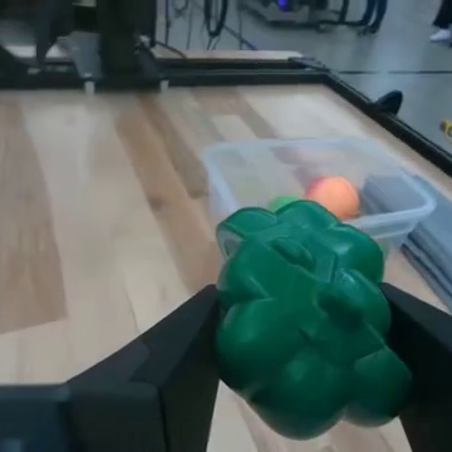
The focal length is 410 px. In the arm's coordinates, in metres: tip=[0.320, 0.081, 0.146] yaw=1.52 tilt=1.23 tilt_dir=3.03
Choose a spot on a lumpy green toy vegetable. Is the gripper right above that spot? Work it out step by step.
Lumpy green toy vegetable: at (310, 313)
Going straight down, the gripper lands at: (298, 299)
Offset right in the image: about -0.004 m
Offset up in the image: about -0.020 m
Image right, in the arm's axes = (cos(yaw), sin(yaw)) = (cos(1.52), sin(1.52)) = (0.051, 0.999)
Image up, in the arm's axes = (-sin(yaw), cos(yaw)) = (-0.999, 0.051)
Move = offset right * image right + offset up * image up = -0.004 * (0.051, 0.999) + (-0.020) * (-0.999, 0.051) = (0.020, -0.005) m
Target = tip + move = (0.320, 0.081) + (0.020, -0.005) = (0.340, 0.076) m
Length of the move = sqrt(0.020^2 + (-0.005)^2) = 0.021 m
Lined up (within 0.02 m)? 0.021 >= 0.02, so no
